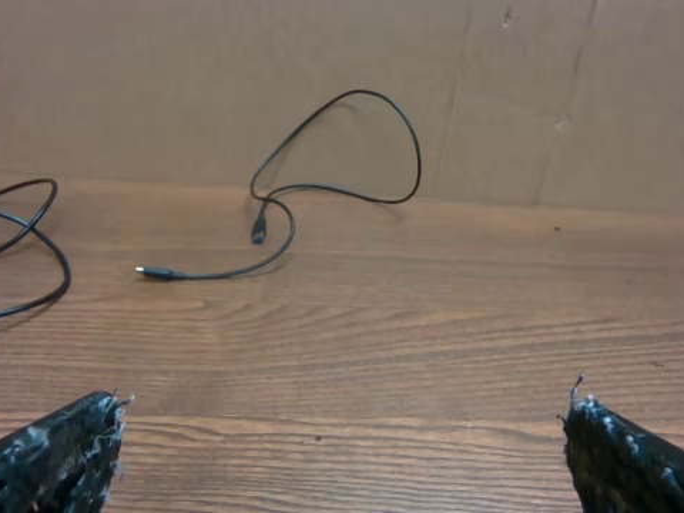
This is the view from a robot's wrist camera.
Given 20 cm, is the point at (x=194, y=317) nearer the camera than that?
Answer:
no
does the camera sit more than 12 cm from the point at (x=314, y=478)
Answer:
yes
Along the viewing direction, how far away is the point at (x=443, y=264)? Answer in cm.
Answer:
47.8 cm
